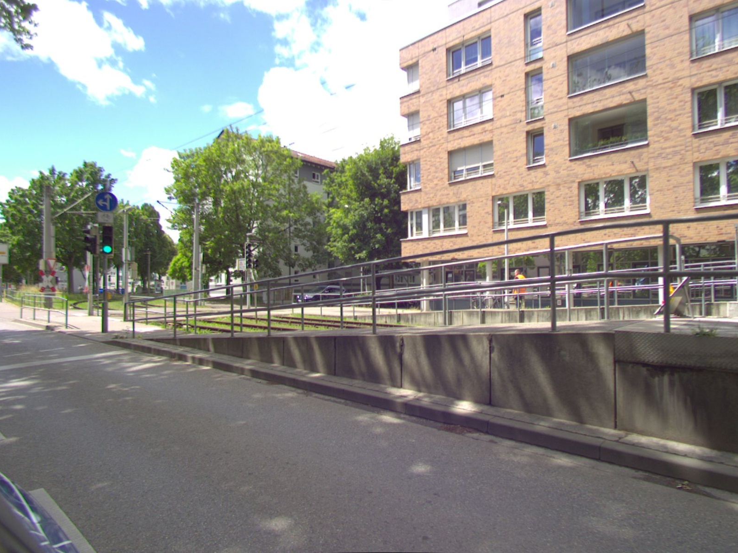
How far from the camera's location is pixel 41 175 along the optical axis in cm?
5053

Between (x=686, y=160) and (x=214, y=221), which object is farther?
(x=214, y=221)

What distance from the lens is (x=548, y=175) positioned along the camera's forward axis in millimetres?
20669

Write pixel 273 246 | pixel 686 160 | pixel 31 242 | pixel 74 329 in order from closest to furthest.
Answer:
pixel 74 329
pixel 686 160
pixel 273 246
pixel 31 242

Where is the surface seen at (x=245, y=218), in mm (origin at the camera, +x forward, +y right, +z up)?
(36569, -9646, 4444)

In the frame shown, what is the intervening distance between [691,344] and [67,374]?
29.0 ft

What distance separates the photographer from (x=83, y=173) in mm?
53856

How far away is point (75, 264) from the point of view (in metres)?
54.4

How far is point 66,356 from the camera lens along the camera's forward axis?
9958mm

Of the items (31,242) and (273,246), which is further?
(31,242)

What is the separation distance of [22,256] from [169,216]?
70.5ft

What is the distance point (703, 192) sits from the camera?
16.7 meters

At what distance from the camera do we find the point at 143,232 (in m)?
75.2

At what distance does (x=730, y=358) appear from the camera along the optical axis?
3254mm

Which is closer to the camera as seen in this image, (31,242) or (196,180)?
(196,180)

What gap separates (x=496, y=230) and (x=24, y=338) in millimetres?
19068

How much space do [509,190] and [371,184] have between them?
9.81 meters

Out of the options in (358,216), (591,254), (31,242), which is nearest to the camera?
(591,254)

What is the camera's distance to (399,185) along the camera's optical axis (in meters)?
30.0

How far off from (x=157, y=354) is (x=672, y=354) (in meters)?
8.85

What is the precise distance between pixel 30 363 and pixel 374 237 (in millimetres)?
21408

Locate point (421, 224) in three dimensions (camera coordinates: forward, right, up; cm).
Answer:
(2595, 303, 289)

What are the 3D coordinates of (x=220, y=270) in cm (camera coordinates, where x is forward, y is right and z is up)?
(4449, -1407, 59)
